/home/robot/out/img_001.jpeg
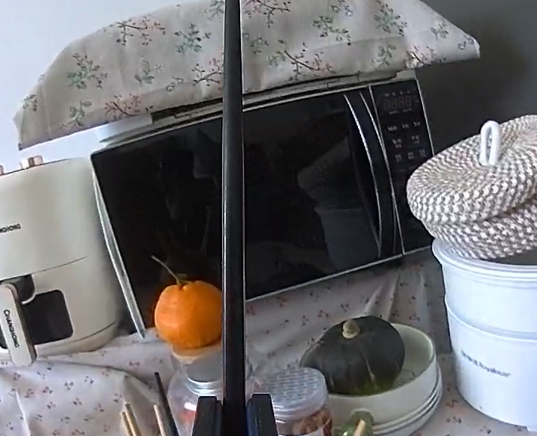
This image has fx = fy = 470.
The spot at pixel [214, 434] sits 9.5 centimetres from the camera.
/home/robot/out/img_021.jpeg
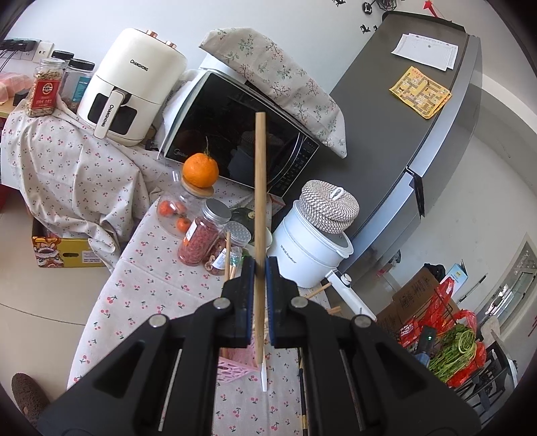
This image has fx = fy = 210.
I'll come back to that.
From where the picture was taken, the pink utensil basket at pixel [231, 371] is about 21.1 centimetres away.
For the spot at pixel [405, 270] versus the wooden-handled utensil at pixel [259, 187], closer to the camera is the wooden-handled utensil at pixel [259, 187].
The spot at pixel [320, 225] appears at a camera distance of 50.2 centimetres.
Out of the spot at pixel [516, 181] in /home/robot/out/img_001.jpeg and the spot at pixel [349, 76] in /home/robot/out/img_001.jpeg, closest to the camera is the spot at pixel [516, 181] in /home/robot/out/img_001.jpeg.
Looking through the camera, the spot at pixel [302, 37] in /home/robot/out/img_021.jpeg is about 65.3 centimetres away.
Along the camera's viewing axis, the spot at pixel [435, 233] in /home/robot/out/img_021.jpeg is 197.7 centimetres out.
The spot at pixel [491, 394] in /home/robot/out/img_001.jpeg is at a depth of 40.1 centimetres.
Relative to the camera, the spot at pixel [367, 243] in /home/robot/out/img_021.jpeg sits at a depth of 65.4 centimetres.
